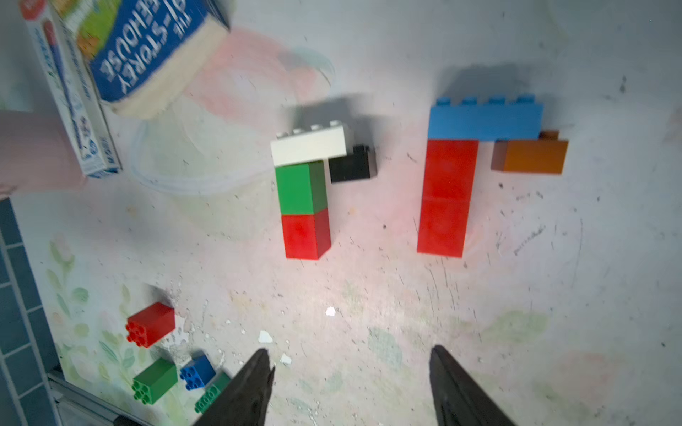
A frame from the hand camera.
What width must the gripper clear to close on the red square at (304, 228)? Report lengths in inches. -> 1.7 in.
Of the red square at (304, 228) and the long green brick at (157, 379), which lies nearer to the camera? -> The red square.
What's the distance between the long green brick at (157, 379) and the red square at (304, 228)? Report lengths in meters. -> 0.336 m.
